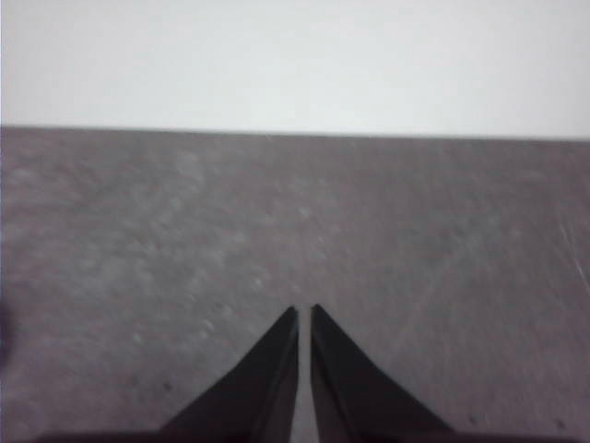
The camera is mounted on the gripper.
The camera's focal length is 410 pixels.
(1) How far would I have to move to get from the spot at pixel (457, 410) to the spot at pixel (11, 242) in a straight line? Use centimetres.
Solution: 43.9
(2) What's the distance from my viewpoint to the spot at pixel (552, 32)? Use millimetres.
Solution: 596
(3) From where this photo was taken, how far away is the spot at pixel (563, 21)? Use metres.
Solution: 0.586
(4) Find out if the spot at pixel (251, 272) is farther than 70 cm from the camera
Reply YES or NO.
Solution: NO
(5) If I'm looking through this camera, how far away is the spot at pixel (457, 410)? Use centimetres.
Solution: 26.4
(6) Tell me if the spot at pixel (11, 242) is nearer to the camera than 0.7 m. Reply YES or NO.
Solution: YES
